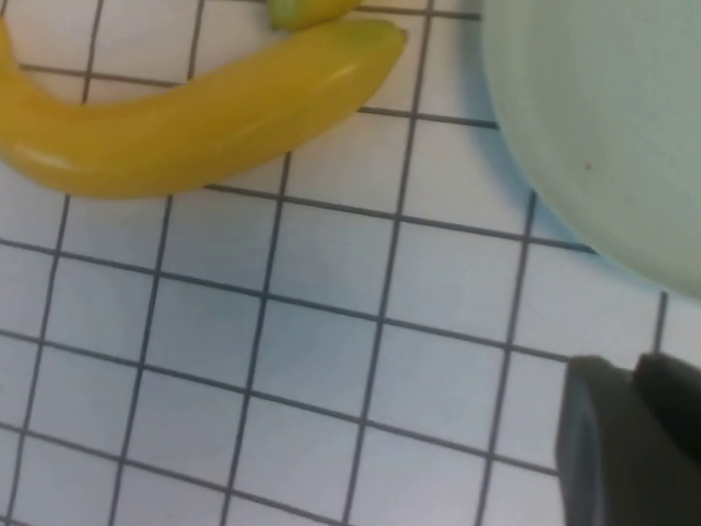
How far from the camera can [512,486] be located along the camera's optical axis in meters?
0.260

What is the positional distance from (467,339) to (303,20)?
13.3 centimetres

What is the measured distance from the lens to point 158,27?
1.004 feet

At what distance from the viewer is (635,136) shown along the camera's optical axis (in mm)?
254

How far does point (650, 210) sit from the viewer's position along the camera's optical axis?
0.822 feet

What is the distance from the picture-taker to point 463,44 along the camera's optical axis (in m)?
0.274

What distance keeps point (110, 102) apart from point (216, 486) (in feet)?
0.547

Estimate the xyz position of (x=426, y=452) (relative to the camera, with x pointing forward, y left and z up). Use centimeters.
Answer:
(26.8, -2.9, -7.1)

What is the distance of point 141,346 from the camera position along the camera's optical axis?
0.983 feet

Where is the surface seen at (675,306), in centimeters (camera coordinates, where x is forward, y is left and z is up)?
(24.9, -11.3, -1.5)

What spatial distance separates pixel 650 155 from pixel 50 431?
26.4 cm

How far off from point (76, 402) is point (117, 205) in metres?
0.086

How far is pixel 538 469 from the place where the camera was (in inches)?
10.15

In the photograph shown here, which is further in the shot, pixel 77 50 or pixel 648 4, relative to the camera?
pixel 77 50

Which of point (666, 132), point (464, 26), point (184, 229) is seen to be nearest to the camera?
point (666, 132)

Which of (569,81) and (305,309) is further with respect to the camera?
(305,309)

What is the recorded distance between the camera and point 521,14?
26.4 cm

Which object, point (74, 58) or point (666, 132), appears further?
point (74, 58)

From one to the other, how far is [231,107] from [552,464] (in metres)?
0.169

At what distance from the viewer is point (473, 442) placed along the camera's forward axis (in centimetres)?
26.4

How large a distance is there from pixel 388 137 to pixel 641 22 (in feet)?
0.319

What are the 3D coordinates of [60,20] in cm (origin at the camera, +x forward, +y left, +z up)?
(31.7, 12.6, 10.6)

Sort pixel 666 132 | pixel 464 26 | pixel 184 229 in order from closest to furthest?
pixel 666 132, pixel 464 26, pixel 184 229
